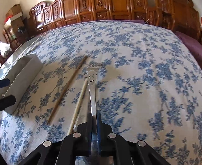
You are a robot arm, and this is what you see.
<question>Am I right that the tray located at (22, 79) is closer to the camera than the metal spoon located at (92, 87), or not? Format: JSON</question>
<answer>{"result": false}</answer>
<question>Where along the depth axis is point (131, 88), counting from the camera? (in centimetres) Format: JSON</question>
<answer>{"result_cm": 18.0}</answer>
<question>hey which is further back, point (151, 119) or point (110, 66)
Format: JSON</question>
<answer>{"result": "point (110, 66)"}</answer>
<question>Need to know the nearer one: point (51, 28) or point (77, 11). Format: JSON</question>
<answer>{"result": "point (77, 11)"}</answer>
<question>Estimate, in the real 3D scene, the distance from the tray located at (22, 79) to point (110, 66). (in centimetres) Format: JSON</question>
<answer>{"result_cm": 24.7}</answer>
